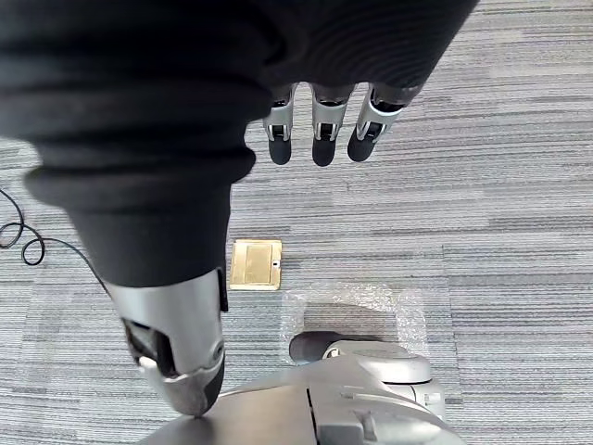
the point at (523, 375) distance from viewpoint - 0.529 m.
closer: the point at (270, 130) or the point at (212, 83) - The point at (212, 83).
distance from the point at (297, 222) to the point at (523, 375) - 0.535 m.
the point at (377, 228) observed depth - 0.624 m.
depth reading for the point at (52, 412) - 0.621 m.
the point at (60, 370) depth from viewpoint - 0.647 m.
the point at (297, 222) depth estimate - 0.663 m.
